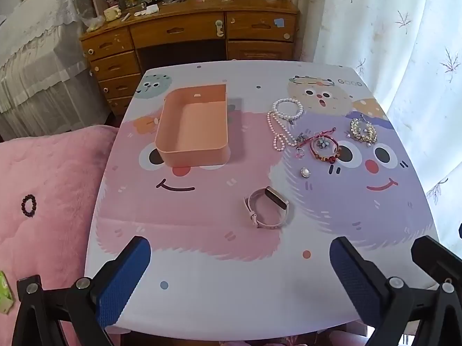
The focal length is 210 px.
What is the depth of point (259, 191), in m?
0.348
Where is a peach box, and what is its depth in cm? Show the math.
Pixel: (193, 136)
Edge pixels: (157, 128), (227, 124)
Size in the image = sqrt((227 - 157)**2 + (128 - 124)**2) = 70 px
Actual size ~ 14.1 cm
Depth = focal length * actual size / size in the image = 210 * 14.1 / 70 = 42.3 cm
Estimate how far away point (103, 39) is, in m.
0.821
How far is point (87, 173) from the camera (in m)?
0.559
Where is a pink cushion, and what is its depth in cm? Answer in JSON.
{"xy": [59, 169], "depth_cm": 53.0}
